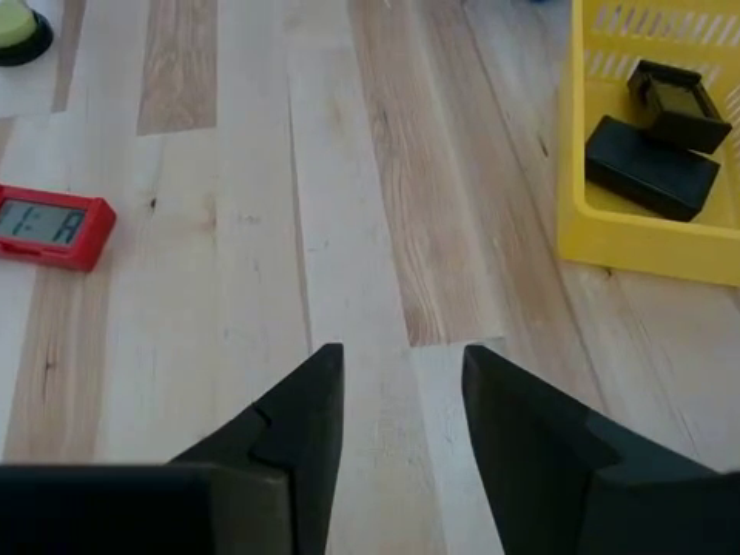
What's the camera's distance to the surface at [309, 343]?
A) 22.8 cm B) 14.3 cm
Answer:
A
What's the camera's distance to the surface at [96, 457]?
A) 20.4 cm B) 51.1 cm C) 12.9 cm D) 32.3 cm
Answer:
A
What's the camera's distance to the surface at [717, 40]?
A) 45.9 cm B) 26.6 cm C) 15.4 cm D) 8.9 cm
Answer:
B
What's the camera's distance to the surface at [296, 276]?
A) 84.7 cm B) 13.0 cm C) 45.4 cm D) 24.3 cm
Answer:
D
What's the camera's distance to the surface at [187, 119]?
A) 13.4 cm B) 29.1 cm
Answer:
B
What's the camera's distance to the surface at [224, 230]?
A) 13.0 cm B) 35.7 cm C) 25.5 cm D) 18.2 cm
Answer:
C
